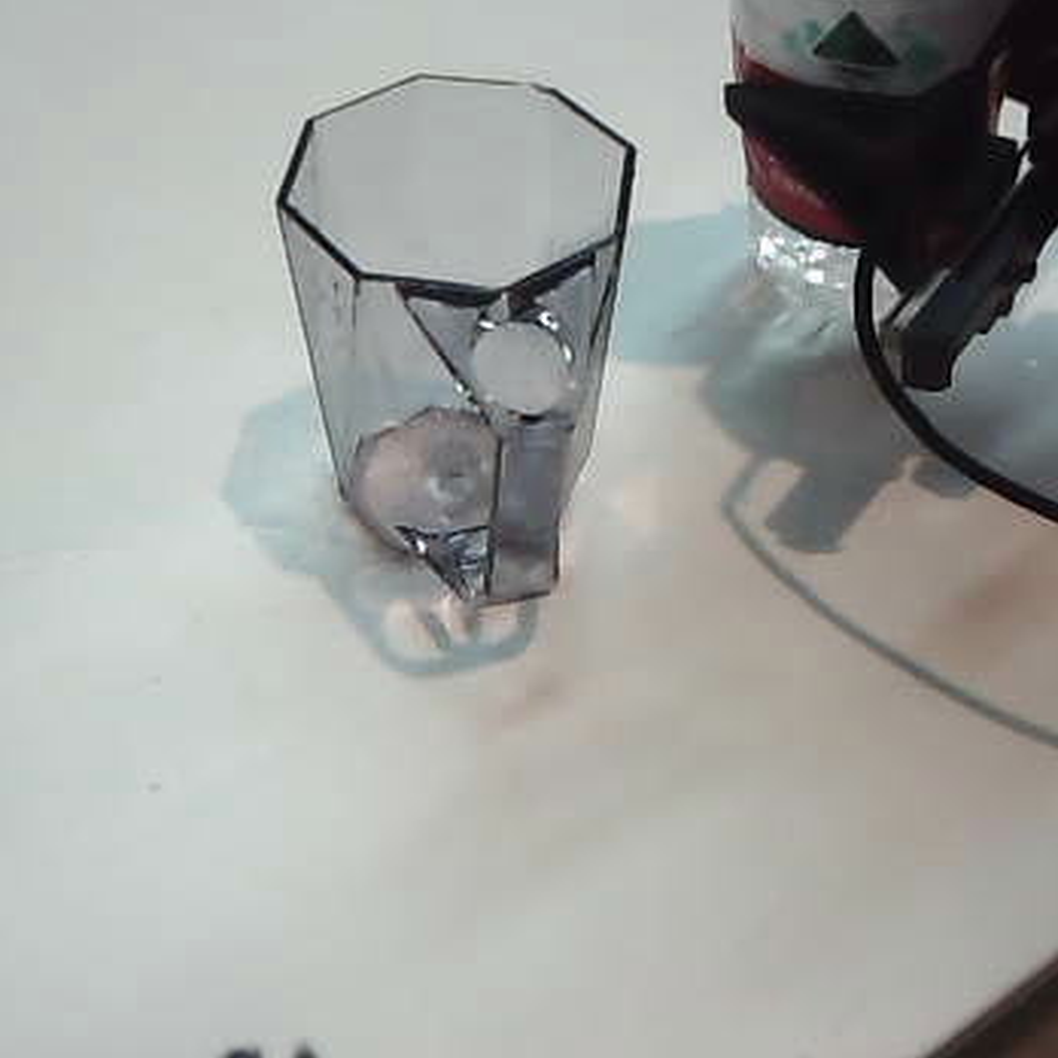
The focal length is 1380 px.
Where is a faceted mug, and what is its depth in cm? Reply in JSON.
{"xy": [454, 338], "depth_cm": 28.3}
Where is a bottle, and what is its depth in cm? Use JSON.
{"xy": [864, 4], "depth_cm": 31.9}
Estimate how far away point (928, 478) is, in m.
0.390
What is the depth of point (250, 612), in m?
0.363
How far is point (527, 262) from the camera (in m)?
0.356
